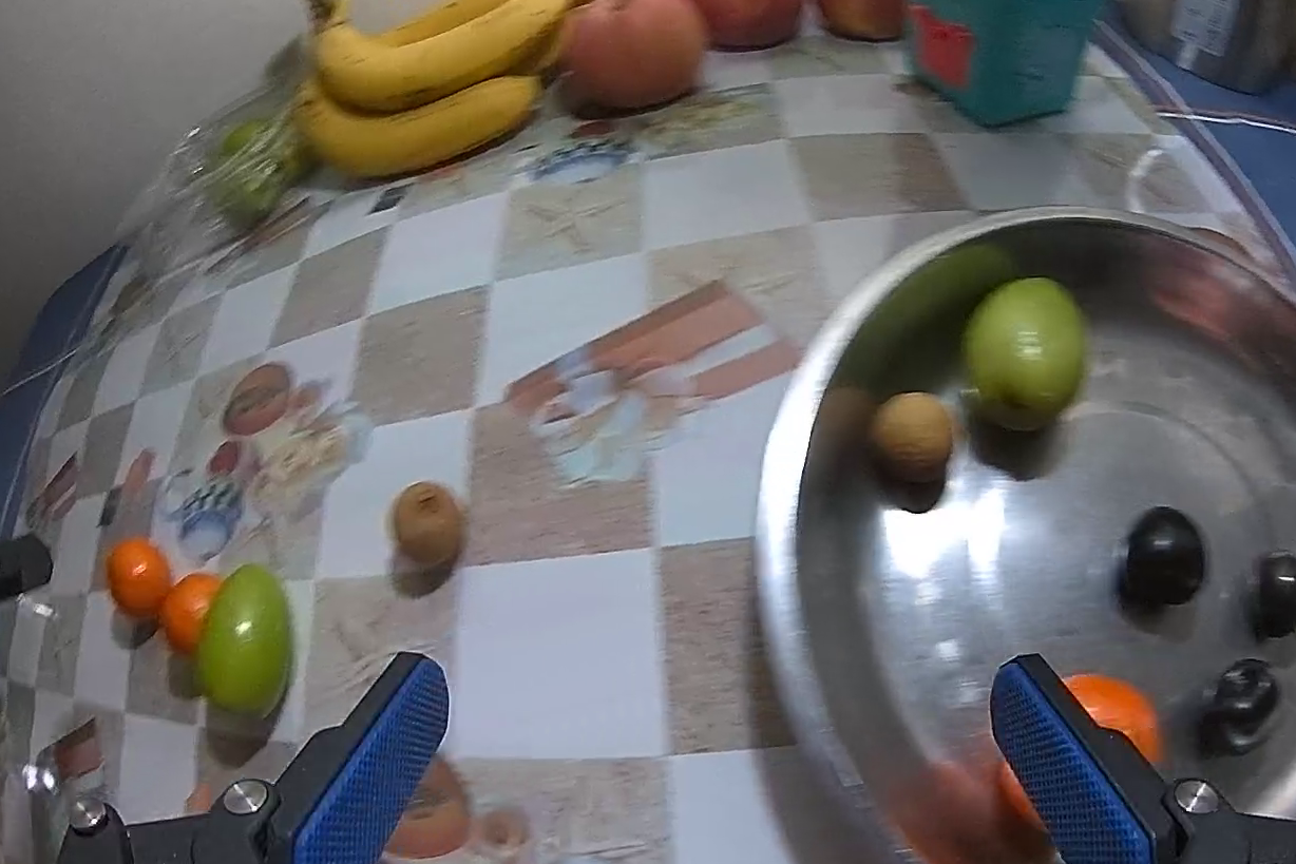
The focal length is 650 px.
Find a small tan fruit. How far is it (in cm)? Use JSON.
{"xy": [914, 427], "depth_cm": 17.0}
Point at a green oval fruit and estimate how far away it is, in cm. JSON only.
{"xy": [245, 632], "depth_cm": 16.7}
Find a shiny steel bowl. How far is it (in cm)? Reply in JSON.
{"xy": [1219, 408], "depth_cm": 17.6}
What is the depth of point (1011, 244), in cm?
18.5
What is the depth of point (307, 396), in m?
0.244
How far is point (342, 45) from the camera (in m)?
0.266
